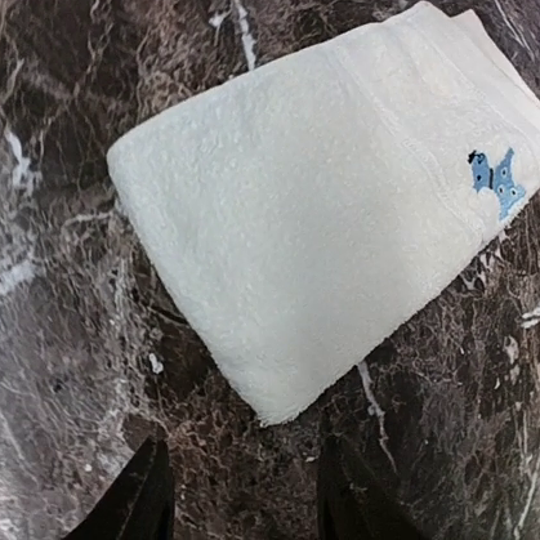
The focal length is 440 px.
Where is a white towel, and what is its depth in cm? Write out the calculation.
Location: (309, 199)
Edge pixels: (255, 71), (429, 299)
Apparent span = √((429 - 255)² + (299 - 71)²) = 287 px
Real span ≈ 12.5 cm
Distance from the camera = focal length · real span / apparent span = 440 · 12.5 / 287 = 19.2 cm
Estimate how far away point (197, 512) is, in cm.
15.6
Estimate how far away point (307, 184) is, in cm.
18.1
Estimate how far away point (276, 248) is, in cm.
17.3
